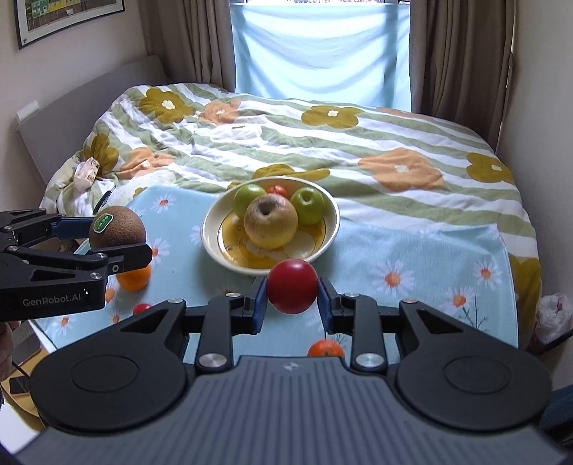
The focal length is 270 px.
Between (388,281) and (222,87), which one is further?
(222,87)

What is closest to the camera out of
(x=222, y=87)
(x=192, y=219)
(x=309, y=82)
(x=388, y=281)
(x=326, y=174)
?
(x=388, y=281)

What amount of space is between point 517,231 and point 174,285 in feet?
2.594

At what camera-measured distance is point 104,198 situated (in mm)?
818

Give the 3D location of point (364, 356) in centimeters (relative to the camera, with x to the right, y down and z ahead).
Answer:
(1.9, 3.4, 5.9)

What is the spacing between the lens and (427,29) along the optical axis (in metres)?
0.927

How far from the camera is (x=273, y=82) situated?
5.036ft

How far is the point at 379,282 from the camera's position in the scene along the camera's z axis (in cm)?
32.0

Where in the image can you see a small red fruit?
[292,286]

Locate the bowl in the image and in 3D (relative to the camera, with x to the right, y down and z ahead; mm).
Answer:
(331, 229), at (56, 11, 359)

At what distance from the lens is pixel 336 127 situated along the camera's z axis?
3.379 ft

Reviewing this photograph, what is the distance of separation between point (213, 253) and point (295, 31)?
1.500m

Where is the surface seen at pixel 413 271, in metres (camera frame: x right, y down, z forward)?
(0.165, 0.068, 0.325)

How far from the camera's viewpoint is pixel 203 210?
17.73 inches

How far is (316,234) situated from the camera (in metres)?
0.380

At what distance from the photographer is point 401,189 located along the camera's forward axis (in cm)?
72.8

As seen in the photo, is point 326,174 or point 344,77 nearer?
point 326,174

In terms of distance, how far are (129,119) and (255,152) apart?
0.716m

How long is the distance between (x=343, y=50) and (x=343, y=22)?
18.0cm

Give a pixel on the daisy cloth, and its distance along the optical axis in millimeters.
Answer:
(411, 258), 343 millimeters
